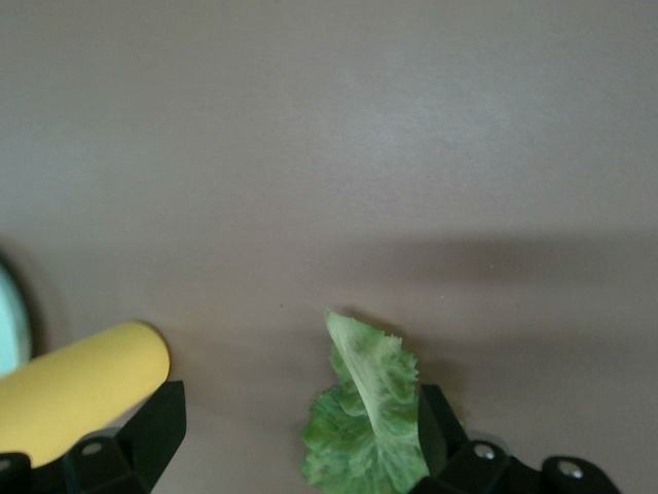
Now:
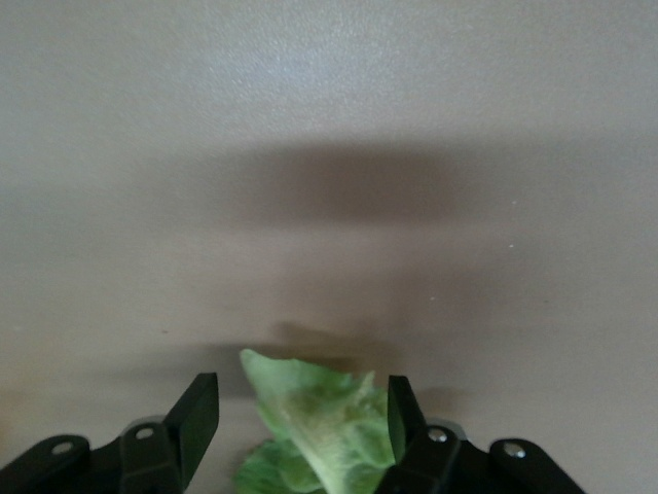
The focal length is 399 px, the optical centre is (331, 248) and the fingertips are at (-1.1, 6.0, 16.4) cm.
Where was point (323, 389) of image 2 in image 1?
[368, 339]
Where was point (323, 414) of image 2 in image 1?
[366, 354]
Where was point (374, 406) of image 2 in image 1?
[400, 360]
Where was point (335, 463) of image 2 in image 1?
[373, 392]
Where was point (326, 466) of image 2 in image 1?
[368, 394]
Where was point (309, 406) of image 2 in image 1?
[359, 347]
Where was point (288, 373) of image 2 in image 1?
[348, 326]
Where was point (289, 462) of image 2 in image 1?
[346, 397]
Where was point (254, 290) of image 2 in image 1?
[335, 282]
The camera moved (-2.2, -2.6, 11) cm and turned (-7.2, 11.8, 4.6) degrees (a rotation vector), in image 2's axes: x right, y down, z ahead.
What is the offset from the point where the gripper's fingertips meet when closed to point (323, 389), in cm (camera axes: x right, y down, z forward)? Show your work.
Same point in image 1: (368, 339)
Lens distortion: small
Without the rotation = (368, 339) rotated by (7.2, -11.8, -4.6) degrees = (291, 287)
Disparity in y = 287 − 389 = -102 px
Pixels from centre = 287 − 248 = 39 px
Depth = (focal length × move down − pixels from centre × move ahead) / disparity = (399 × (-2.6) − 39 × 11) / (-102) = (-1037.4 − 429) / (-102) = -1466.4 / (-102) = 14.4 cm
Right of the camera = (x − centre x) × depth / focal length = (323 − 331) × 14.4 / 399 = -0.3 cm
Down from the camera = (y − centre y) × depth / focal length = (389 − 248) × 14.4 / 399 = 5.1 cm
Offset = (right, down, depth) − fingertips = (-0.3, 5.1, 14.4) − (-1.1, 6.0, 16.4) = (0.8, -0.9, -2.0) cm
Would closing now pinch that exact spot? maybe
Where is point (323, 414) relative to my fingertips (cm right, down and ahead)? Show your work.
Same point in image 1: (366, 354)
Lens distortion: small
Without the rotation = (366, 354) rotated by (7.2, -11.8, -4.6) degrees = (290, 302)
Disparity in y = 302 − 414 = -112 px
Pixels from centre = 302 − 248 = 54 px
Depth = (focal length × move down − pixels from centre × move ahead) / disparity = (399 × (-2.6) − 54 × 11) / (-112) = (-1037.4 − 594) / (-112) = -1631.4 / (-112) = 14.6 cm
Right of the camera = (x − centre x) × depth / focal length = (323 − 331) × 14.6 / 399 = -0.3 cm
Down from the camera = (y − centre y) × depth / focal length = (414 − 248) × 14.6 / 399 = 6.1 cm
Offset = (right, down, depth) − fingertips = (-0.3, 6.1, 14.6) − (-1.1, 6.0, 16.4) = (0.8, 0.1, -1.8) cm
Would closing now pinch that exact spot? yes
